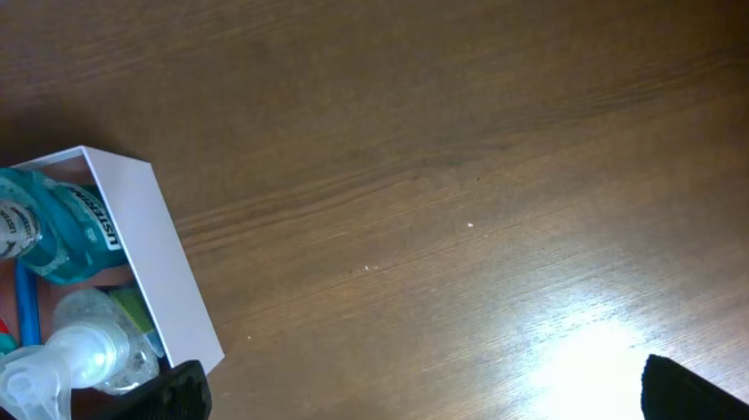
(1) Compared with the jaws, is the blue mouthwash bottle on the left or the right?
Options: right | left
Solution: left
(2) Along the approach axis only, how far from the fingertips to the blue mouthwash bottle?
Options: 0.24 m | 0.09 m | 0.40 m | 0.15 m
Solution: 0.15 m
